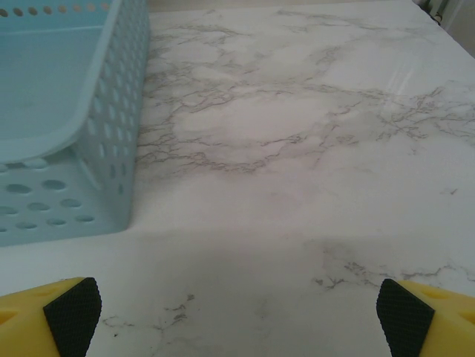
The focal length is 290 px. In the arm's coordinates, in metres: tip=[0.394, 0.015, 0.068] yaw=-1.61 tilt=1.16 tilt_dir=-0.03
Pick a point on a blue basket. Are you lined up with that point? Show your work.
Blue basket: pixel (73, 55)
Going straight down, the gripper lands at: (241, 335)
Error right in the picture ~ -0.164 m
Error up in the picture ~ 0.240 m
Picture right, in the arm's axes = (cos(yaw), sin(yaw)) = (cos(-1.61), sin(-1.61)) = (-0.039, -0.999)
Picture up, in the arm's axes = (-sin(yaw), cos(yaw)) = (0.999, -0.039)
Move = error right * picture right + error up * picture up = -0.164 * (-0.039, -0.999) + 0.240 * (0.999, -0.039) = (0.246, 0.154) m
Goal = tip + move = (0.394, 0.015) + (0.246, 0.154) = (0.640, 0.169) m
Length of the move = sqrt(0.246**2 + 0.154**2) = 0.290 m
Lined up (within 0.02 m)? 0.290 >= 0.02, so no
